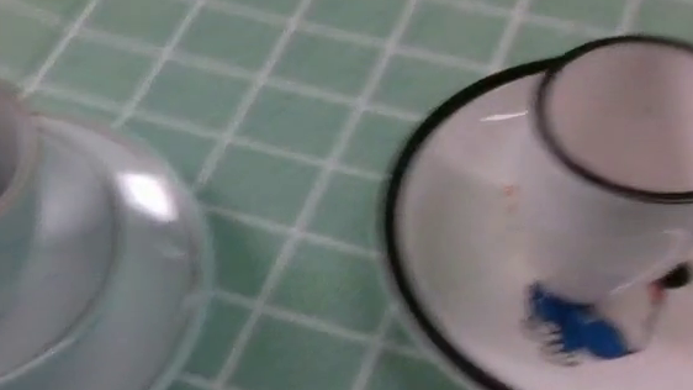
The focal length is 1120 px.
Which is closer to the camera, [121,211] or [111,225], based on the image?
[111,225]

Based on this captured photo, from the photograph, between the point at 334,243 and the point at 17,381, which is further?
the point at 334,243

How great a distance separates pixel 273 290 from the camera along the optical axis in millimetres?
430

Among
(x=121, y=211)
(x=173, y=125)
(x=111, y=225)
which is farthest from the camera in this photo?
(x=173, y=125)

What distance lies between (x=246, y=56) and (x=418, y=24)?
8.4cm

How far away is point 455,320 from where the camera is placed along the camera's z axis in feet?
1.376

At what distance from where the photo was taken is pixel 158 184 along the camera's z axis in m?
0.435

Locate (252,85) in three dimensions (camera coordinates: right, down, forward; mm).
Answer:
(-42, -49, 507)

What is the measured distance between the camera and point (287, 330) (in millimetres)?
417

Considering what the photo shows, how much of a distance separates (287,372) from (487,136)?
0.138 m

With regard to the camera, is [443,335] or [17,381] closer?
[17,381]

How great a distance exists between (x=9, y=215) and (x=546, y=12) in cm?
30.4

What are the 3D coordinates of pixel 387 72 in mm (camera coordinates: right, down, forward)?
(18, -55, 518)

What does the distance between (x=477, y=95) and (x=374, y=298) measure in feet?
0.336

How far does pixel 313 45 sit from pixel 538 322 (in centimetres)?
17.9

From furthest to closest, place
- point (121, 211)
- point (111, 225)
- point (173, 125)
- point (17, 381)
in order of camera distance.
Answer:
point (173, 125) → point (121, 211) → point (111, 225) → point (17, 381)

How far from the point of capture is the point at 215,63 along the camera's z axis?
1.686 feet

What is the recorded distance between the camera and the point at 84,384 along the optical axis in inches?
14.70

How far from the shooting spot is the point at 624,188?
0.361m

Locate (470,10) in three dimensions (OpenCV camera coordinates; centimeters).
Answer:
(5.7, -8.6, 55.0)

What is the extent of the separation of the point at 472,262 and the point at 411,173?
0.044 meters

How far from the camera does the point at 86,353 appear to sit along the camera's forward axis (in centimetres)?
38.4

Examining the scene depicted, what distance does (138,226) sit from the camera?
1.395 ft
